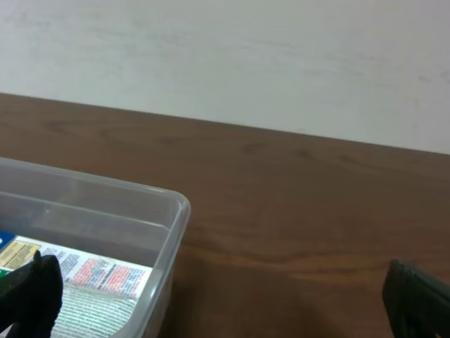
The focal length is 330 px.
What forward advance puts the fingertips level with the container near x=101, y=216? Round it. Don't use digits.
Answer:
Sixteen centimetres.
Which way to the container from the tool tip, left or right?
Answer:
Left.
